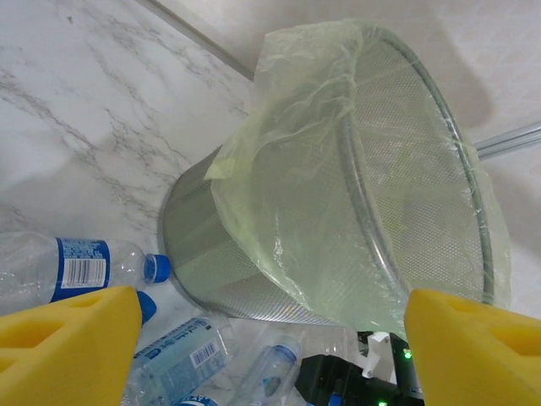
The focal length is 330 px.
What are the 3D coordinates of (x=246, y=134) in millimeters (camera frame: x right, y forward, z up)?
(-17, 240, 49)

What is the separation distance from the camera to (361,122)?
389mm

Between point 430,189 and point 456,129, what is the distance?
0.071 metres

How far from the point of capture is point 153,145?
41.9 centimetres

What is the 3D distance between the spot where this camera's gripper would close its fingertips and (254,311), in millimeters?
253

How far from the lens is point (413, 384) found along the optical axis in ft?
1.121

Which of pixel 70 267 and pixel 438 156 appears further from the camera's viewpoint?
pixel 438 156

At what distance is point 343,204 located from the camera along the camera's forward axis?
184mm

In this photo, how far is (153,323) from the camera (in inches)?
14.09

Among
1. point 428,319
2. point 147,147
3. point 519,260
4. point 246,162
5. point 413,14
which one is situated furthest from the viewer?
point 519,260

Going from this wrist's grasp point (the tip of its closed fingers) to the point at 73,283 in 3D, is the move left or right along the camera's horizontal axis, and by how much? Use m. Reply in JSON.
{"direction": "left", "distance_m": 0.164}

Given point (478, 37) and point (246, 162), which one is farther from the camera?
point (478, 37)

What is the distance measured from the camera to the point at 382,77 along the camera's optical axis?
1.082 feet

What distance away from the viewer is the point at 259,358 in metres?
0.443

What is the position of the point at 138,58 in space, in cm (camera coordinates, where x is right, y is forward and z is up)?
(-17.4, 43.6, 18.9)

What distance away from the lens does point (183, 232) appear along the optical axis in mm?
344

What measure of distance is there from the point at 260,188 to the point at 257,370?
0.314 meters

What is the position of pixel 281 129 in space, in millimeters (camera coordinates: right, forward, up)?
(8, 208, 45)

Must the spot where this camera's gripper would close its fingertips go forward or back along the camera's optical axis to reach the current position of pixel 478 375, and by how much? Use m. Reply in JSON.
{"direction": "back", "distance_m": 0.032}

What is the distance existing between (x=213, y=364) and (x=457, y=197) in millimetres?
318

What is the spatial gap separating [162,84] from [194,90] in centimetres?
5.2

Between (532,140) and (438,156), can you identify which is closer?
(438,156)

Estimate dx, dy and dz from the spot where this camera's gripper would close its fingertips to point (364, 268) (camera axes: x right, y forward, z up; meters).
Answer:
(0.053, 0.091, -0.008)

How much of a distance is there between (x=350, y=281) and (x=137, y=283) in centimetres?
22.9

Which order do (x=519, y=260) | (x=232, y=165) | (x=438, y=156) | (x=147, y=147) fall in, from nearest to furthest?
(x=232, y=165), (x=438, y=156), (x=147, y=147), (x=519, y=260)

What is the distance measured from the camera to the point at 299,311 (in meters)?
0.284

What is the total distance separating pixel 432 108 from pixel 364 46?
139 millimetres
